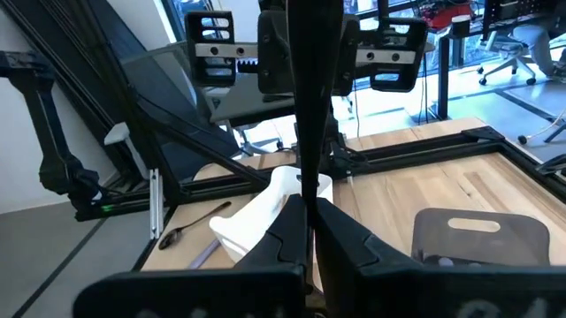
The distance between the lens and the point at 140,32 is 303 cm.
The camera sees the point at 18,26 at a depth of 219 cm.
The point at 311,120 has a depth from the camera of 9 cm.
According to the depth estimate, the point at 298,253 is 6 cm from the camera.
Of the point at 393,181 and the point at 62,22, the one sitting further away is the point at 62,22.
